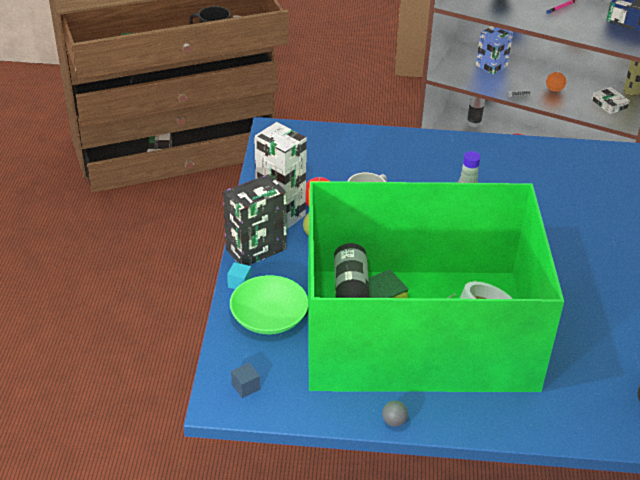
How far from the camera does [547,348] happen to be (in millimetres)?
1716

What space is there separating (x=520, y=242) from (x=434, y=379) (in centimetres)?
34.4

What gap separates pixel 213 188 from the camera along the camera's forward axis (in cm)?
328.0

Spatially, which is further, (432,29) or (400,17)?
(400,17)

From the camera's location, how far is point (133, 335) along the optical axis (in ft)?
9.185

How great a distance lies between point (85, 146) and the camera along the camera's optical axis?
3.209 m

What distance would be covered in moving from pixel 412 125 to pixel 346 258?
1745 mm

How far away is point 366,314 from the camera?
1.657 m

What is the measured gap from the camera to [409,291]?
1964mm

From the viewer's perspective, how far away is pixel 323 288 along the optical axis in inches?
77.33

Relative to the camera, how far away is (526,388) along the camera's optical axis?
1.782 metres

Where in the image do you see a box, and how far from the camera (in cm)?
[255,220], 194.7 cm

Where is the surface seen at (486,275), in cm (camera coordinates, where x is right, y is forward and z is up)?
(32.1, 200.2, -6.8)

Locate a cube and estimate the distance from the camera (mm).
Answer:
(245, 380), 1746 mm

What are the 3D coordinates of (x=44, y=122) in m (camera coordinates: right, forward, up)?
(-0.935, 3.526, 0.399)

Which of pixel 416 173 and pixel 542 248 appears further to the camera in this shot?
pixel 416 173

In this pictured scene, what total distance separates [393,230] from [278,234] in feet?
0.753

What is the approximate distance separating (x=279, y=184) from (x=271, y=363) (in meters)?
0.381

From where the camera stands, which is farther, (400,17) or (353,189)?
(400,17)
